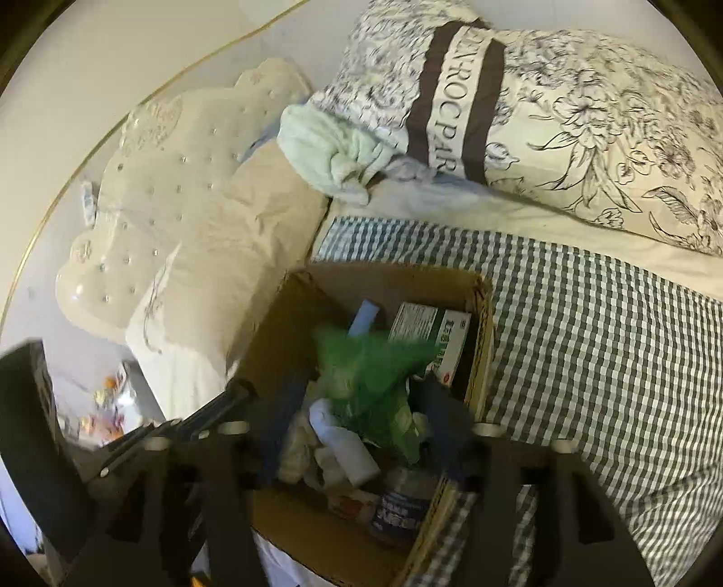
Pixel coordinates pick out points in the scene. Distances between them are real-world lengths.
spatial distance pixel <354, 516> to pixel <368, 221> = 18.7 inches
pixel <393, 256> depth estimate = 17.2 inches
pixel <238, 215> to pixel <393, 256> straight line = 13.2 inches
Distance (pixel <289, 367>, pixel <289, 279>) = 4.0 inches
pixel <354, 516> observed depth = 9.8 inches
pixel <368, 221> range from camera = 20.1 inches
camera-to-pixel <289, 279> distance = 12.1 inches
